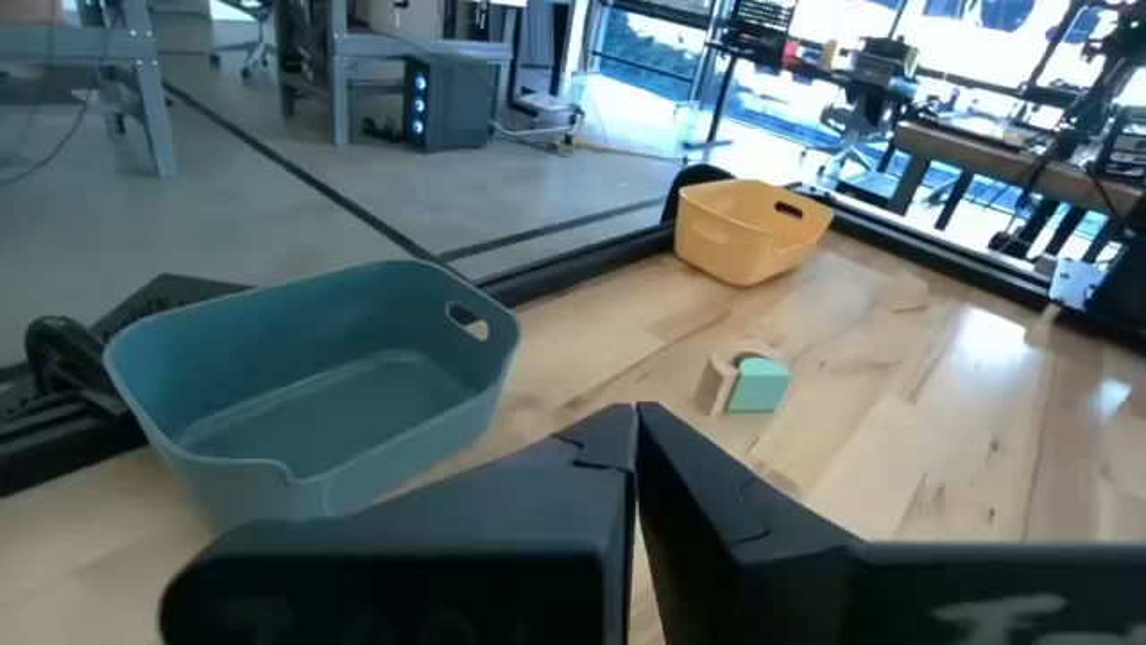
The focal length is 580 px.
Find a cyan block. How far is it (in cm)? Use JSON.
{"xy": [765, 377], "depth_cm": 35.0}
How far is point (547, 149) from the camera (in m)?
3.801
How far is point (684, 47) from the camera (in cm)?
448.4
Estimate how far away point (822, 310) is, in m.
0.512
